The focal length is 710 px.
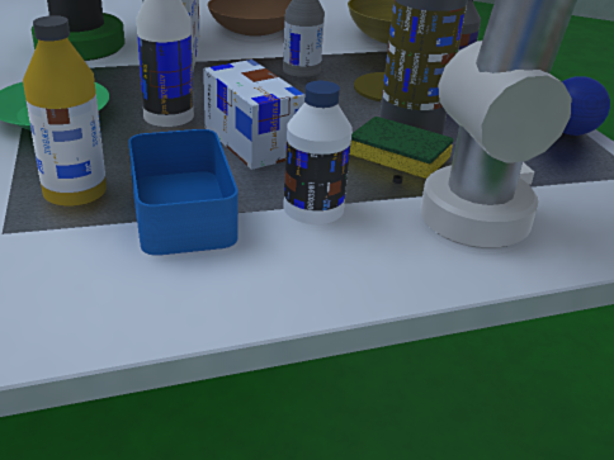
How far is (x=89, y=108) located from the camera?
63.2cm

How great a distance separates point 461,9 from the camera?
0.749 m

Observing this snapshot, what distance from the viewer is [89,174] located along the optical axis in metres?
0.661

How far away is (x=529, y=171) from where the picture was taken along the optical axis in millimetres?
744

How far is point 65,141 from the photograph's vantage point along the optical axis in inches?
24.84

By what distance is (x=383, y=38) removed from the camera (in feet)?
3.512

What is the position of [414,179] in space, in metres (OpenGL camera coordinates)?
(0.111, 0.053, -0.749)

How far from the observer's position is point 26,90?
615mm

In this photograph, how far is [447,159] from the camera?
0.782 metres

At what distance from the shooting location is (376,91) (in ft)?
3.044

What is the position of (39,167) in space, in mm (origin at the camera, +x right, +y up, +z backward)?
(-256, 60, -657)

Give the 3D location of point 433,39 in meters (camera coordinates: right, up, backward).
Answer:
(0.131, 0.199, -0.754)
